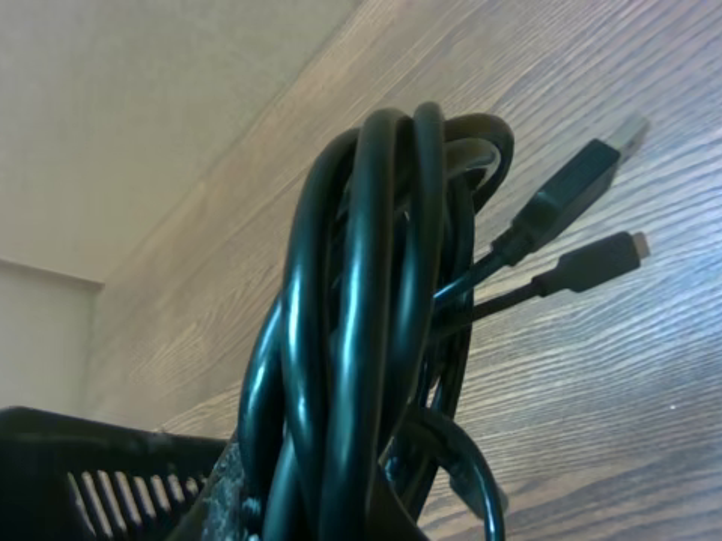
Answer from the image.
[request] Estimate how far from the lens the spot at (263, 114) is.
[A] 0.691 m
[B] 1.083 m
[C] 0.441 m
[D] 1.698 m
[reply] [A] 0.691 m
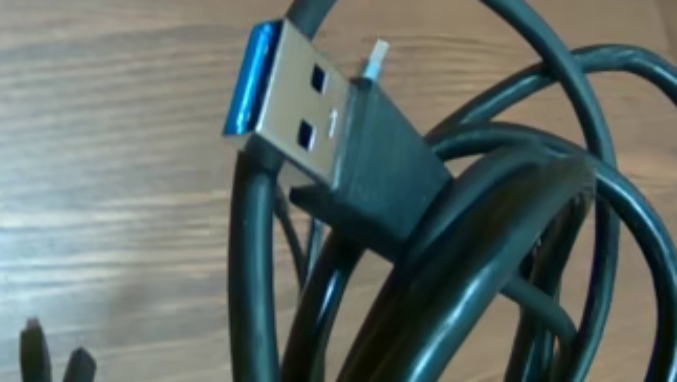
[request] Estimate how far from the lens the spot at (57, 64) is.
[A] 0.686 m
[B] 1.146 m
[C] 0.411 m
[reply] [C] 0.411 m
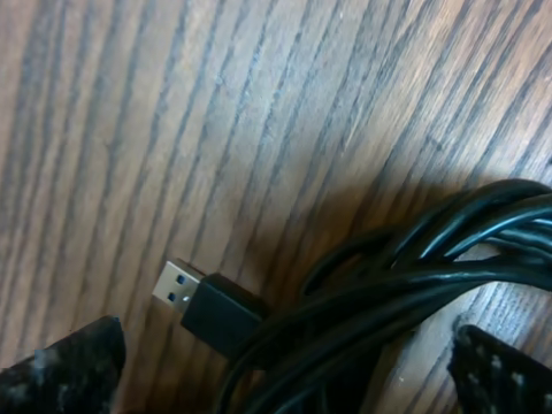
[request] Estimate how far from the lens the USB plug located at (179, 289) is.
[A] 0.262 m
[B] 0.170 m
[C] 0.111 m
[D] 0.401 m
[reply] [C] 0.111 m
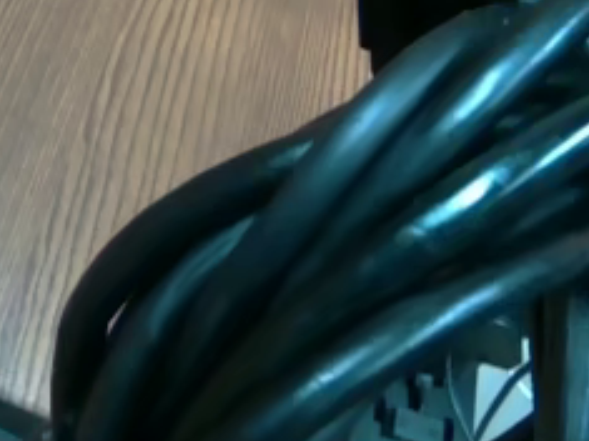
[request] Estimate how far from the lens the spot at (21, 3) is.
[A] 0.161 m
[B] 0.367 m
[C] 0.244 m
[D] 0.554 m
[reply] [D] 0.554 m
